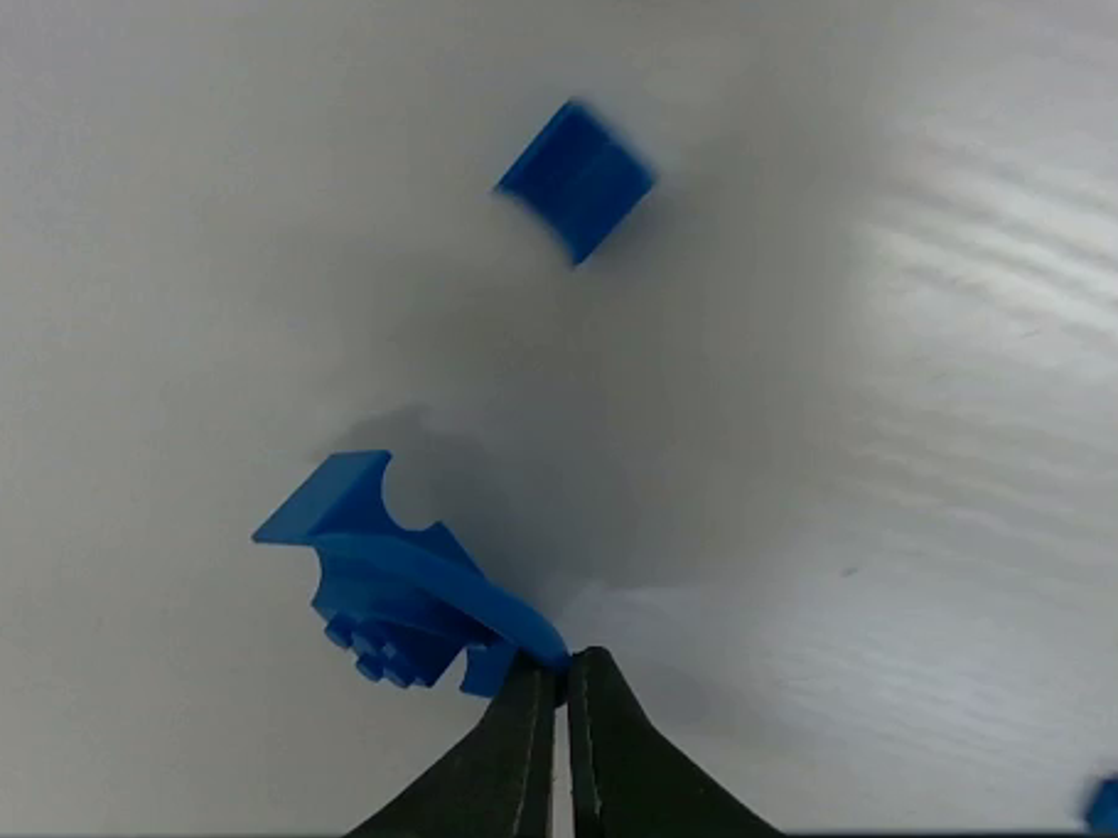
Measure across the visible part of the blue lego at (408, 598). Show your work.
True size ≈ 2.2 cm
Endpoints: (353, 650), (462, 548)
Apparent size = √((462 - 353)² + (650 - 548)²) = 149 px
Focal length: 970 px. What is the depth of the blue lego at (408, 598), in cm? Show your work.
Distance = focal length · true size / apparent size = 970 · 2.2 / 149 = 14.3 cm
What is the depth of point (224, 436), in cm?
16.4
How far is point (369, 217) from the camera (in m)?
0.144
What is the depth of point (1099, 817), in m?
0.163
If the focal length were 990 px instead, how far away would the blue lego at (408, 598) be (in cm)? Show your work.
Distance = focal length · true size / apparent size = 990 · 2.2 / 149 = 14.6 cm
